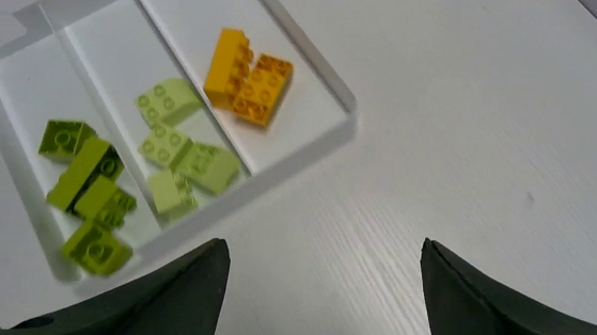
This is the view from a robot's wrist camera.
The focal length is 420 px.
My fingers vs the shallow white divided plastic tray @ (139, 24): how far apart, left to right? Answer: left 194 millimetres
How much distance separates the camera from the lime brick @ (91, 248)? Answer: 316 millimetres
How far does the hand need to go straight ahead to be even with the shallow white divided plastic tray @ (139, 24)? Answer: 310 millimetres
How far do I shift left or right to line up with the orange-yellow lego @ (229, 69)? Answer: left 90 millimetres
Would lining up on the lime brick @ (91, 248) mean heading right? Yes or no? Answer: no
